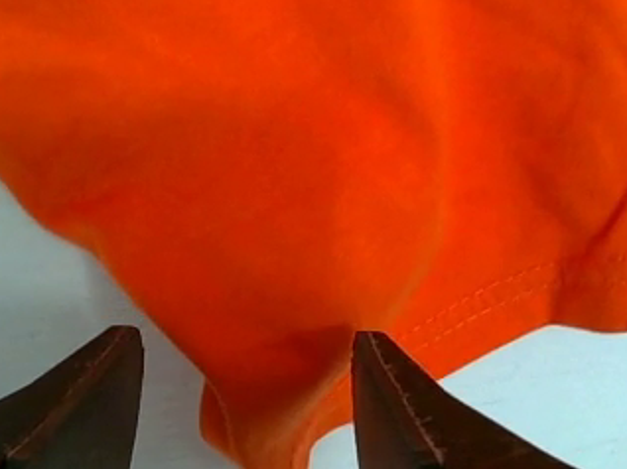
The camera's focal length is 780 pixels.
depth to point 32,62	141 mm
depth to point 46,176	150 mm
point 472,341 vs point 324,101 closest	Point 324,101
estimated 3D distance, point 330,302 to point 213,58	57 mm
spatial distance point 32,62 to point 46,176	22 mm
